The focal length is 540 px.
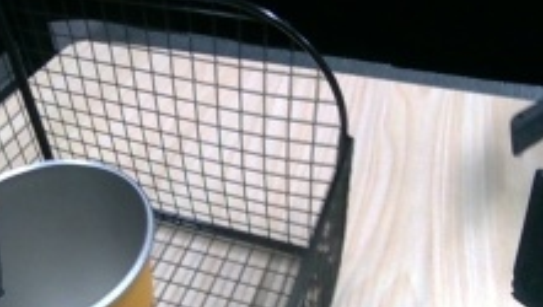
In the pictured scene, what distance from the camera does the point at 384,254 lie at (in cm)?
33.9

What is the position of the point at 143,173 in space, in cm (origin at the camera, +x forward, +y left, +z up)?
(39.6, 9.7, -1.5)

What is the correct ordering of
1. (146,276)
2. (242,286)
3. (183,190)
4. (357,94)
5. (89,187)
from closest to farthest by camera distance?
(146,276)
(89,187)
(242,286)
(183,190)
(357,94)

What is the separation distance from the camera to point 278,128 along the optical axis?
17.22 inches

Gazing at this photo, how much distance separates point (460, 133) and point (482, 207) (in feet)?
0.260

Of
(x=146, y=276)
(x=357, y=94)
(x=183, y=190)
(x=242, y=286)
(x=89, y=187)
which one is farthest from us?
(x=357, y=94)

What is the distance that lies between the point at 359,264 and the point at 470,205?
0.093 meters

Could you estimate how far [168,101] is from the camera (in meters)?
0.470

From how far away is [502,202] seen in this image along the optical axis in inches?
14.72

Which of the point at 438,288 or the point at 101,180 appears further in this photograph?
the point at 438,288

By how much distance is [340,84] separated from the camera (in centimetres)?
48.9

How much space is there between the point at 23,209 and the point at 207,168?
192mm

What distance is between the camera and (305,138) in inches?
16.84

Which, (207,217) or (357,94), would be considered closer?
(207,217)

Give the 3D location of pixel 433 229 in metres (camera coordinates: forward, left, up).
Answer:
(0.355, -0.102, -0.049)

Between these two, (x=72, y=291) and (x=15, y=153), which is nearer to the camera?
(x=72, y=291)

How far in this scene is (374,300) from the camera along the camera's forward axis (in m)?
0.313

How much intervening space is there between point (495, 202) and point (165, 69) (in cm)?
30.7

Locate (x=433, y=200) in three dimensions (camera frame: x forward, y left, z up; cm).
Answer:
(37.6, -10.8, -3.2)

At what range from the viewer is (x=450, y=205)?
372 millimetres

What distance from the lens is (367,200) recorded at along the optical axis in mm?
375

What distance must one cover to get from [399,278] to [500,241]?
0.072 m

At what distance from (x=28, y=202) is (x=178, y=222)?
0.137 meters
